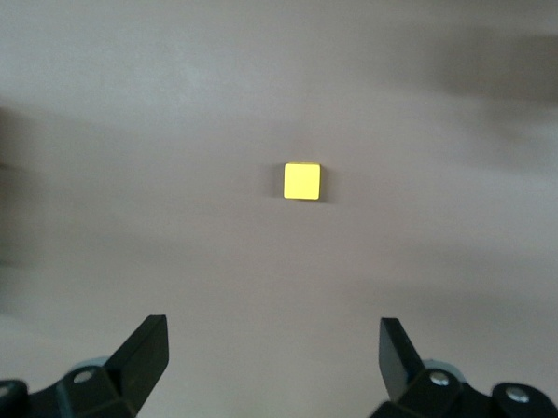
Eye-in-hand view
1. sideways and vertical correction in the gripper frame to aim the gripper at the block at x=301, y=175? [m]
right: 0.015 metres; up: 0.047 metres
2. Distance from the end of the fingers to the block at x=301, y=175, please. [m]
~0.354 metres
